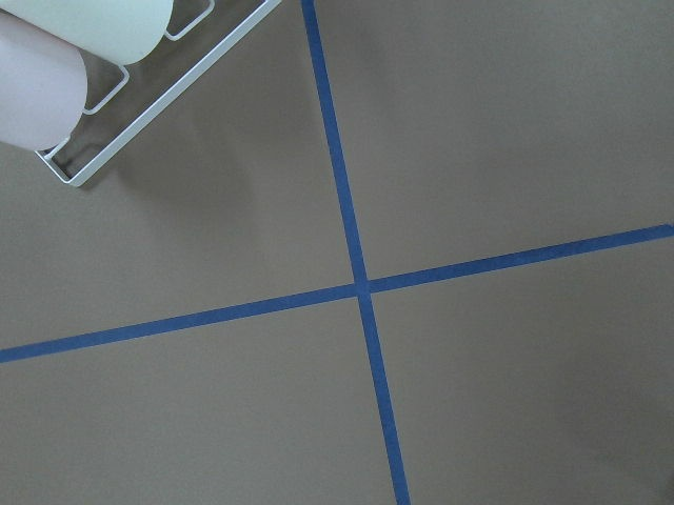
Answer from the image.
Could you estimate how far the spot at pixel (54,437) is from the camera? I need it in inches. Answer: Its depth is about 14.8 in.
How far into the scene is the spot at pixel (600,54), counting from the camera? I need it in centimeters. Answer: Looks like 37.3 cm.
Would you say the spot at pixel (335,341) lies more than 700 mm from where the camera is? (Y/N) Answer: N
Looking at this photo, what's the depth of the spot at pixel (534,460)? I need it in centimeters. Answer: Looks like 35.9 cm.
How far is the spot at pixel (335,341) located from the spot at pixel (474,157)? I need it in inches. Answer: Around 6.9 in.
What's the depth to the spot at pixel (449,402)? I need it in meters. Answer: The depth is 0.364 m.
